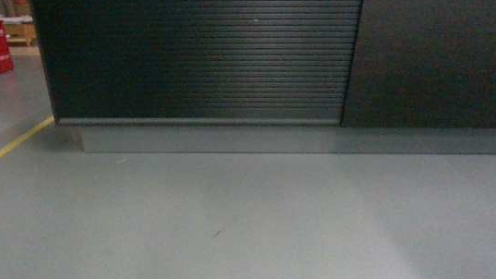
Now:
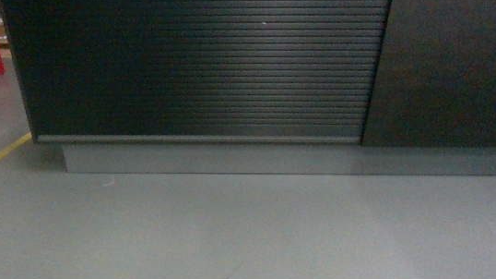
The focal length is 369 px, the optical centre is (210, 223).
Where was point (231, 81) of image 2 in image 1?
[228, 70]
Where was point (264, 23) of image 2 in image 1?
[255, 20]
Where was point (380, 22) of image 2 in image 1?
[354, 19]
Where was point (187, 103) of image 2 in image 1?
[190, 89]
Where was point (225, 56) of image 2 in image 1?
[222, 48]
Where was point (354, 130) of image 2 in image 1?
[335, 113]
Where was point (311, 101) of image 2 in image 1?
[297, 87]
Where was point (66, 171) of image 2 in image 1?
[83, 151]
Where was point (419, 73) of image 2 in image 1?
[389, 62]
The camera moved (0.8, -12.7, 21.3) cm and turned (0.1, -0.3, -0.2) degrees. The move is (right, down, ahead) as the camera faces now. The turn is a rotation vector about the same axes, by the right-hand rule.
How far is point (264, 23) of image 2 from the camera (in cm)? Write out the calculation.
Match in image 1: (255, 20)
Lens distortion: small
Corrected for the turn = (255, 20) rotated by (-0.1, 0.3, 0.2) degrees = (258, 21)
Disparity in x = 258 - 264 = -6 px, too small to triangulate
Depth ≈ 126.8 cm
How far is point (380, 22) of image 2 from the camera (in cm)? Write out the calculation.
Match in image 1: (354, 19)
Lens distortion: small
Corrected for the turn = (354, 19) rotated by (-0.1, 0.3, 0.2) degrees = (357, 20)
Disparity in x = 357 - 380 = -23 px
Pixels from centre = 357 - 210 = 147 px
Depth = (focal length * move right - pixels from centre * move ahead) / disparity = (369 * 0.8 - 147 * 21.3) / (-23) = (295.2 - 3131.1) / (-23) = -2835.9 / (-23) = 123.3 cm
